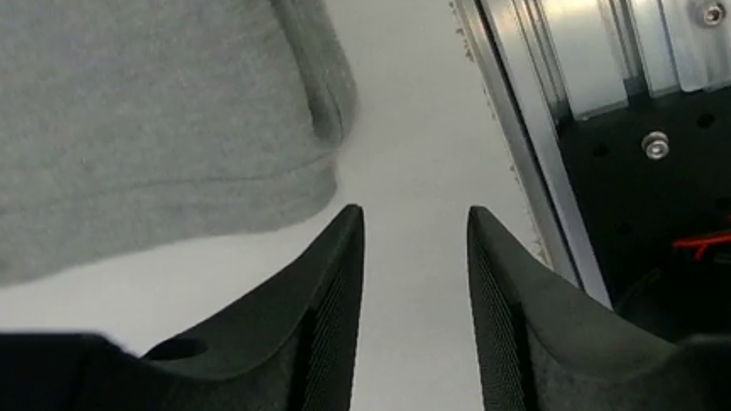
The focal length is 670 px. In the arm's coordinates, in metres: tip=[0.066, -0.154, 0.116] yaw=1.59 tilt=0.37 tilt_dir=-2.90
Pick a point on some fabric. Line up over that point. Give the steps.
Fabric: at (115, 70)
Where the gripper would land: (441, 41)
Offset right in the image ~ -0.123 m
Offset up in the image ~ -0.013 m
Image right, in the arm's axes = (cos(yaw), sin(yaw)) = (cos(1.59), sin(1.59)) = (-0.019, 1.000)
Image up, in the arm's axes = (-sin(yaw), cos(yaw)) = (-1.000, -0.019)
Move = offset right * image right + offset up * image up = -0.123 * (-0.019, 1.000) + (-0.013) * (-1.000, -0.019) = (0.015, -0.123) m
New position = tip + move = (0.066, -0.154) + (0.015, -0.123) = (0.081, -0.277) m
Length of the move = sqrt(0.015**2 + (-0.123)**2) = 0.124 m
Already lined up (within 0.02 m)? 0.124 >= 0.02, so no
